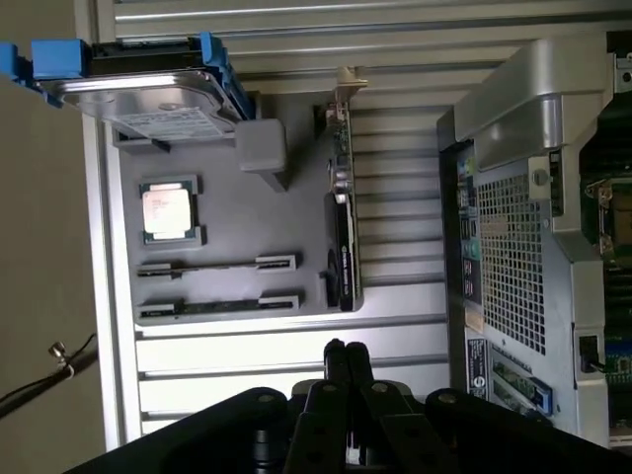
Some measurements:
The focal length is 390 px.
- the square silver processor at x=170, y=211 camera distance: 34.5 cm
- the grey parts tray at x=237, y=212 distance from viewpoint: 35.8 cm
- d(pixel x=162, y=202, the upright expansion card at x=341, y=232): 16.7 cm
- more distant of pixel x=250, y=73 / pixel x=72, y=53: Pixel x=250, y=73
- the upright expansion card at x=341, y=232 camera range: 28.8 cm
- closest to lens, pixel x=288, y=87 or pixel x=194, y=47: Pixel x=194, y=47
- z offset pixel x=162, y=202 from pixel x=587, y=403: 14.1 cm
